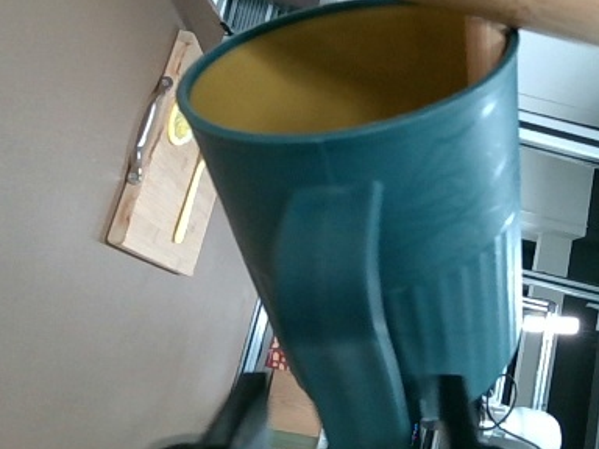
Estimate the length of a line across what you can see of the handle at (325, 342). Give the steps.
Real size ~ 2.1 cm
Endpoints: (284, 348), (389, 335)
Size in pixels = sqrt((389 - 284)**2 + (348 - 335)**2) = 106 px
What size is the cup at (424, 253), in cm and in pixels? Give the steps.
Real size ~ 11.3 cm
Endpoints: (321, 8), (482, 392)
Size in pixels = sqrt((482 - 321)**2 + (392 - 8)**2) = 416 px
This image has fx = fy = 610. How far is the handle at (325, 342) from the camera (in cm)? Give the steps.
Depth = focal length * real size / size in pixels = 610 * 2.1 / 106 = 12.1 cm
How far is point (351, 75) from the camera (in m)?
0.18
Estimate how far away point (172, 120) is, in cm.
64.3
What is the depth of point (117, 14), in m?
0.50
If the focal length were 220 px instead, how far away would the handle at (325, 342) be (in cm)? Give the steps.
Depth = focal length * real size / size in pixels = 220 * 2.1 / 106 = 4.4 cm
